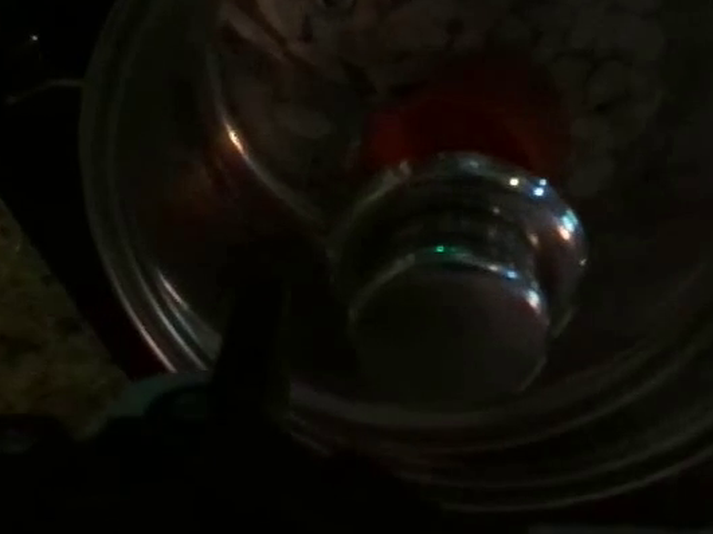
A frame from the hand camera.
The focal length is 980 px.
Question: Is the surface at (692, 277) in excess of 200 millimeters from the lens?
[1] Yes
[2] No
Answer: [1]

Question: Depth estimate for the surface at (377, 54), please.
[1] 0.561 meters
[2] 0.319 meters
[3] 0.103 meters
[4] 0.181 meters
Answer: [2]

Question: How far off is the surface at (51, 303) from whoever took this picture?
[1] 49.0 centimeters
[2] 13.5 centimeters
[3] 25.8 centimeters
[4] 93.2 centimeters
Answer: [1]

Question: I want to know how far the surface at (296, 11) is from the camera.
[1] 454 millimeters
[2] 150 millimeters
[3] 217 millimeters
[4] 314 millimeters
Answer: [4]

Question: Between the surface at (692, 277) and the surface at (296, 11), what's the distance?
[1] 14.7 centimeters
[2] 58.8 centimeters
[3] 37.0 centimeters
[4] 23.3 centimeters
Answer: [1]

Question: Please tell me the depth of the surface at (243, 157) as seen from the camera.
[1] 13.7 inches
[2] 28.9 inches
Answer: [1]

